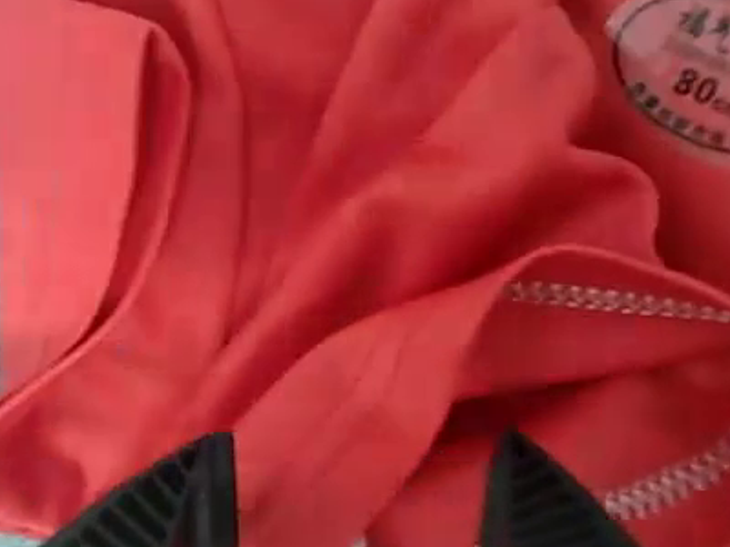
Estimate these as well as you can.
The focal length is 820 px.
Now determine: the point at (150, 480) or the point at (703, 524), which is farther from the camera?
the point at (703, 524)

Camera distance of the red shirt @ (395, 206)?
139 mm

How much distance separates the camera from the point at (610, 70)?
153 mm

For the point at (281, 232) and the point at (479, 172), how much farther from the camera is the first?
26 mm

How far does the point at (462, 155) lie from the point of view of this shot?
140 mm

